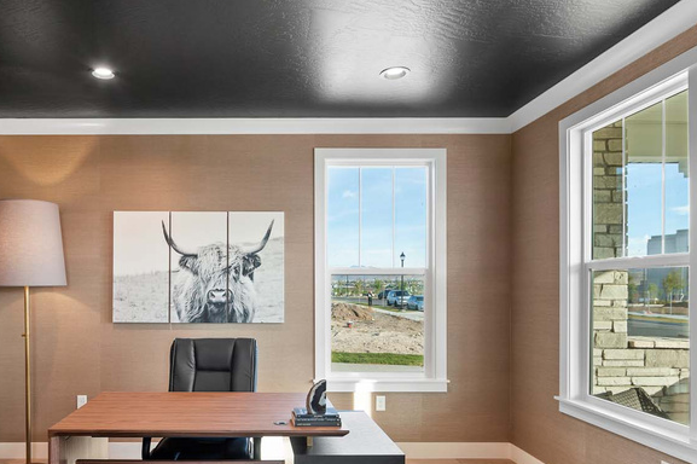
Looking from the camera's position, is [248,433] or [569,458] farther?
[569,458]

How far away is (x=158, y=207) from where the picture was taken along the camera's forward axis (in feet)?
12.7

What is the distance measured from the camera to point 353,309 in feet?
13.7

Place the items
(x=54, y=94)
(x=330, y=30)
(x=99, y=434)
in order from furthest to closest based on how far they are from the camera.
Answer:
(x=54, y=94) > (x=330, y=30) > (x=99, y=434)

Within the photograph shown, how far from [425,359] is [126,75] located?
9.63 feet

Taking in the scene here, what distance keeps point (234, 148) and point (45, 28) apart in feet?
5.53

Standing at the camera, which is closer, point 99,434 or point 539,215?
point 99,434

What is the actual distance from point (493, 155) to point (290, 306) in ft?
6.29

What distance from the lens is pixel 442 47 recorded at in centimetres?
309

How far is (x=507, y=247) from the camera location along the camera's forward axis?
4.32 metres

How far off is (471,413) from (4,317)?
11.9 ft

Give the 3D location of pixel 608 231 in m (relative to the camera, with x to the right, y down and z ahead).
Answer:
(1.46, 0.03, 3.42)

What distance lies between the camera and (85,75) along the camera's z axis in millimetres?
3047

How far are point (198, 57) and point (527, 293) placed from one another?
8.98ft

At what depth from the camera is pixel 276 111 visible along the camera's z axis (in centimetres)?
392

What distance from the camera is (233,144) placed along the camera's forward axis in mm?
4024

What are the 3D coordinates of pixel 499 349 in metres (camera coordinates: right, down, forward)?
(1.11, 0.92, 4.22)

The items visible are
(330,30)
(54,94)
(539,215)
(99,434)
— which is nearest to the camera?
(99,434)

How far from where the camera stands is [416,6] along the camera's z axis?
8.67ft

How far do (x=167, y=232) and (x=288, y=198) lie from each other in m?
0.95

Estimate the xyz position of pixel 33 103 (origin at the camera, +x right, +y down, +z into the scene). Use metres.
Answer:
(-2.16, -0.88, 3.43)

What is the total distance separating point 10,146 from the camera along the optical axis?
12.2 ft
